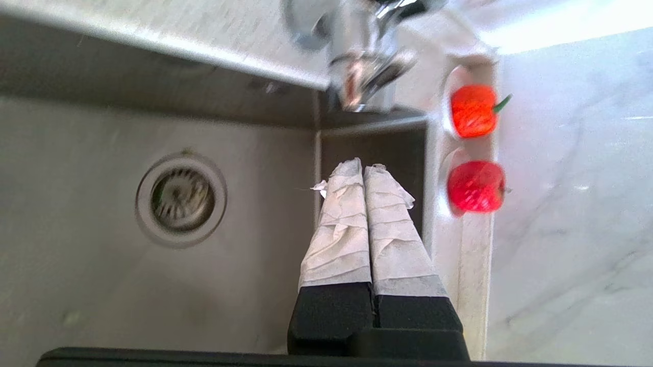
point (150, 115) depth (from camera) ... 378 mm
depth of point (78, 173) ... 343 mm
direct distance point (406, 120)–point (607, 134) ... 250 mm
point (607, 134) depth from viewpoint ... 413 mm
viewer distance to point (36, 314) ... 331 mm
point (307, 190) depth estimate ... 583 mm
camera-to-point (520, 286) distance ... 491 mm
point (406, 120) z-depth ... 466 mm
